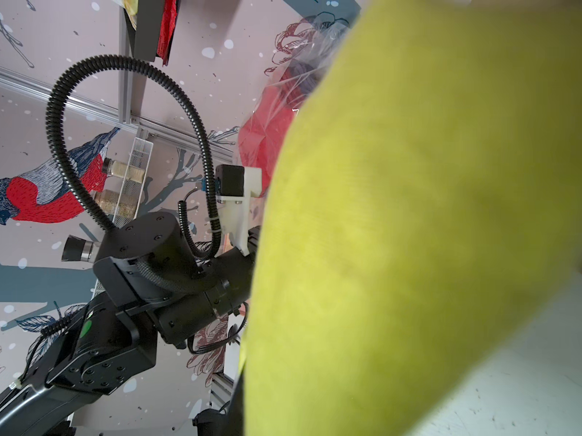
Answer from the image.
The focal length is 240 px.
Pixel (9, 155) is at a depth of 604 mm.
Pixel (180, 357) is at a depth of 737 mm.
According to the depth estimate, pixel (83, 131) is 717 mm from the camera.
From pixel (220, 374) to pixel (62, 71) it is 947 mm.
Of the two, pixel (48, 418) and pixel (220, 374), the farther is pixel (220, 374).
